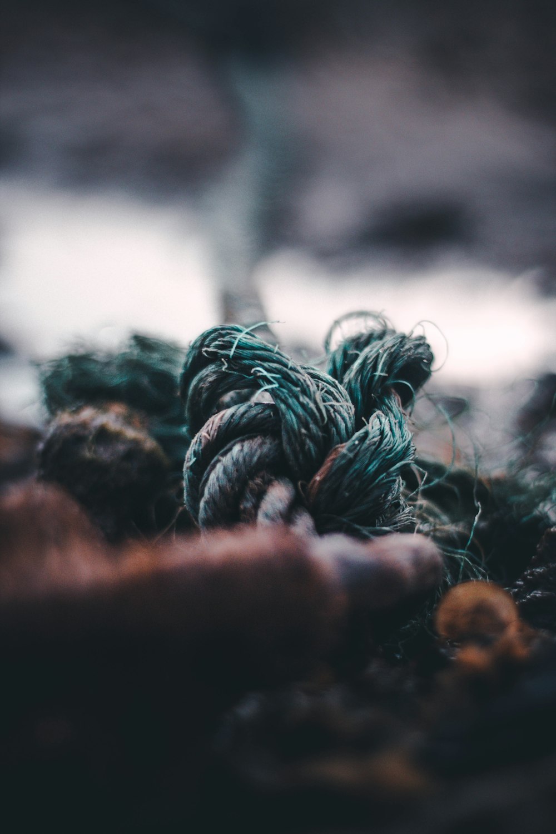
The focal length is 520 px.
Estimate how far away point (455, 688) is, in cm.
11.8
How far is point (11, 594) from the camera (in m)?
0.11
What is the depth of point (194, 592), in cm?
11.7
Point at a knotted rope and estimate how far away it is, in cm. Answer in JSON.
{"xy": [302, 431], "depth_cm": 17.2}
